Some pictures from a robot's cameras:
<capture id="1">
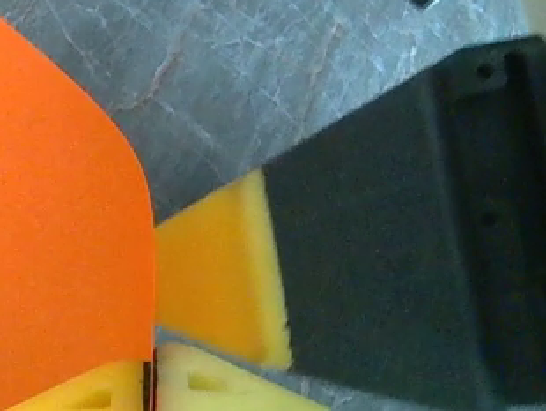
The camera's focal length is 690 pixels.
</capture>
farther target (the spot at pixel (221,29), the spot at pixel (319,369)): the spot at pixel (221,29)
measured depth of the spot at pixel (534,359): 5 inches
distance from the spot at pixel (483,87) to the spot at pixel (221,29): 4 inches
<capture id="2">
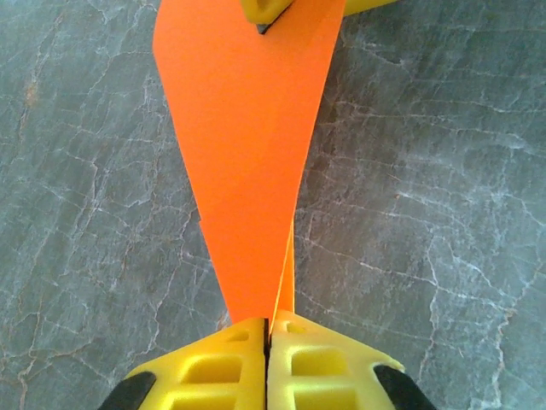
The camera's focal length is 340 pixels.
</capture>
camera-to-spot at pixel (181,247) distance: 5 inches
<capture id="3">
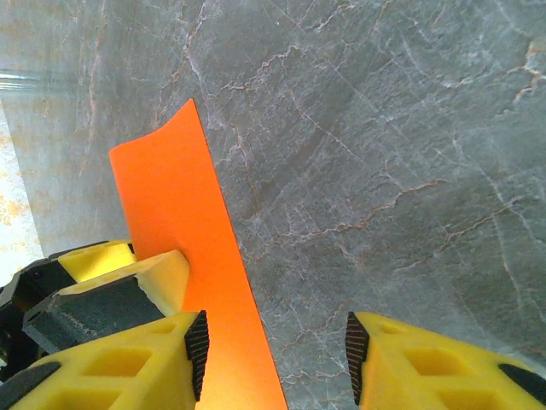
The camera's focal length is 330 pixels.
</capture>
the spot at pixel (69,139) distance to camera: 14 inches
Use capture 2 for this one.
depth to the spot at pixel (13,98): 8 inches
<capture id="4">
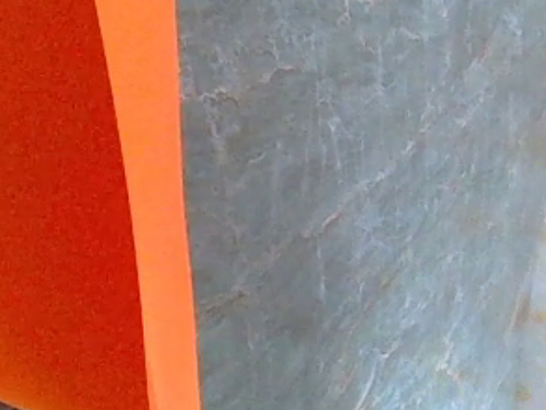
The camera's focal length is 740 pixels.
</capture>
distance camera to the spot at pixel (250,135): 8 inches
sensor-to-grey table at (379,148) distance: 11 inches
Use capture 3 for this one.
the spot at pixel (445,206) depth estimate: 4 inches
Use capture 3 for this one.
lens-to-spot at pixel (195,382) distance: 3 inches
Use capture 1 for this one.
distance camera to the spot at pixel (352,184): 5 inches
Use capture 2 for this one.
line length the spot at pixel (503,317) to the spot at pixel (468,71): 3 inches
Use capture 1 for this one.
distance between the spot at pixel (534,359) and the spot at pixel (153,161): 4 inches
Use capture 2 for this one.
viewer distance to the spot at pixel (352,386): 2 inches
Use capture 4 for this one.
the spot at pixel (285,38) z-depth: 8 inches
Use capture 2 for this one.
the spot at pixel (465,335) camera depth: 4 inches
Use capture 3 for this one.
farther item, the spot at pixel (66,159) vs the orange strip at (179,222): the spot at pixel (66,159)
